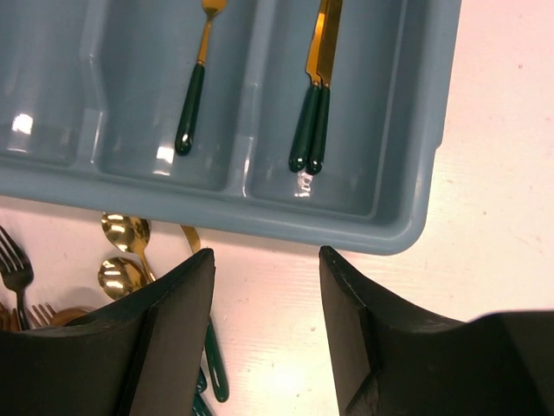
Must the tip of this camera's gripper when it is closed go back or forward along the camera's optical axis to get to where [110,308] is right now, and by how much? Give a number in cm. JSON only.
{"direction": "back", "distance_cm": 6.4}

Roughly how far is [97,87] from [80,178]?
0.247 ft

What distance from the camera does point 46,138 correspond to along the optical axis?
0.306 meters

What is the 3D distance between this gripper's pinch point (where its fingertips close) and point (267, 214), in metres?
0.085

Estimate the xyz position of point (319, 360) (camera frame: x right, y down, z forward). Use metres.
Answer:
(0.039, 0.142, 0.322)

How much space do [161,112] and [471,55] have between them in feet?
1.009

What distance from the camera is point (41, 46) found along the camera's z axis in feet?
1.003

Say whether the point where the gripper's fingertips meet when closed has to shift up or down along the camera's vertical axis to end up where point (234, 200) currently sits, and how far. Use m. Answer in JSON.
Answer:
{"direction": "up", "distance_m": 0.026}

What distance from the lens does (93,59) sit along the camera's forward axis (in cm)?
24.4

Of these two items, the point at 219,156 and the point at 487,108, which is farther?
the point at 487,108

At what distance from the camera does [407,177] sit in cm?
24.1

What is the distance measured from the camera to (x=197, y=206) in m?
0.229

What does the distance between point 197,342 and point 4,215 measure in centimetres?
29.8

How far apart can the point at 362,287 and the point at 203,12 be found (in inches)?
12.51

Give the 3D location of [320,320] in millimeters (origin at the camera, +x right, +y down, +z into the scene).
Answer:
(40, 104, 323)

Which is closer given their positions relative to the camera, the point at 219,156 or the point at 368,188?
the point at 368,188

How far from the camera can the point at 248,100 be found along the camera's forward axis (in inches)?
10.07

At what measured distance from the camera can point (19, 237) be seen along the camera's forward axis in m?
0.309

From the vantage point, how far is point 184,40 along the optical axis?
31.6cm

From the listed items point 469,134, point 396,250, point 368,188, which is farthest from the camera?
point 469,134

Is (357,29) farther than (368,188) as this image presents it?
Yes

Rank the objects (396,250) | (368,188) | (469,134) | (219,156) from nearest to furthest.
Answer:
(396,250), (368,188), (219,156), (469,134)

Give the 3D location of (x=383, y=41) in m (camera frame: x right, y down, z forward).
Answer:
(0.094, -0.152, 0.305)

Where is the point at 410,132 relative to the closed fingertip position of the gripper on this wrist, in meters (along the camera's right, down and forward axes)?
(0.100, -0.075, 0.095)

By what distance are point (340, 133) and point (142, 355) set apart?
0.284 m

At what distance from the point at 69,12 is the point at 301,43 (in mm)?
213

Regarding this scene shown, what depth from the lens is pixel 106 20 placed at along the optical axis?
24.8 centimetres
